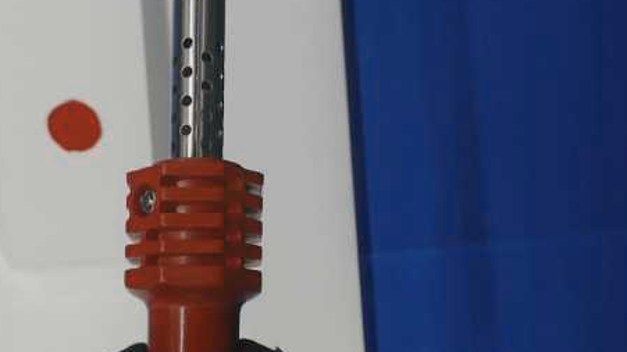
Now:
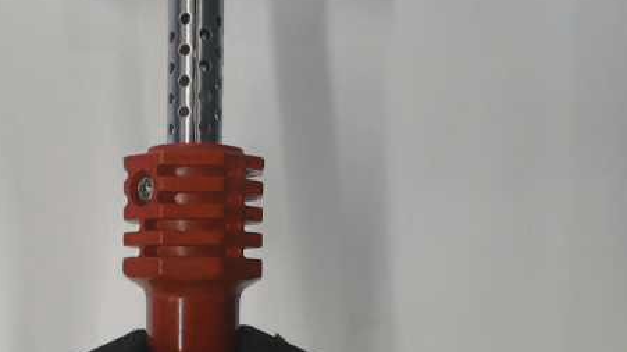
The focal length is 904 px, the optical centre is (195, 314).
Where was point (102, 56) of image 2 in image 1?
[29, 294]
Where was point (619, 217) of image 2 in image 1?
out of view
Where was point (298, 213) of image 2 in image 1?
out of view
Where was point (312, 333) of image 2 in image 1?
out of view
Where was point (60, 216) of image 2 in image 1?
out of view
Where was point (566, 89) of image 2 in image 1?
[310, 300]
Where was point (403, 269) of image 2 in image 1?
out of view
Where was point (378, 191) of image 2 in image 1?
out of view
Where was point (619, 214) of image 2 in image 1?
out of view
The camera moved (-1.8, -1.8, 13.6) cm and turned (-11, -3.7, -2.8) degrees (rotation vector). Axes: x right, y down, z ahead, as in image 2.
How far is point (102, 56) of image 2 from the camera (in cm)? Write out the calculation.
Same point in image 1: (29, 294)
Lens distortion: small
Without the rotation = (29, 294) rotated by (11, 3.7, 2.8) degrees = (91, 112)
Shift in y = 112 − 56 = 56 px
Pixels from centre = 112 − 314 = -202 px
Depth = (focal length × move down − pixels from centre × move ahead) ÷ shift = (904 × (-1.8) − (-202) × 13.6) ÷ 56 = (-1627.2 − (-2747.2)) ÷ 56 = 1120 ÷ 56 = 20.0 cm
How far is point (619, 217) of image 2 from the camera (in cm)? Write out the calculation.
Same point in image 1: out of view, so can't triangulate
Depth ≈ 23.1 cm
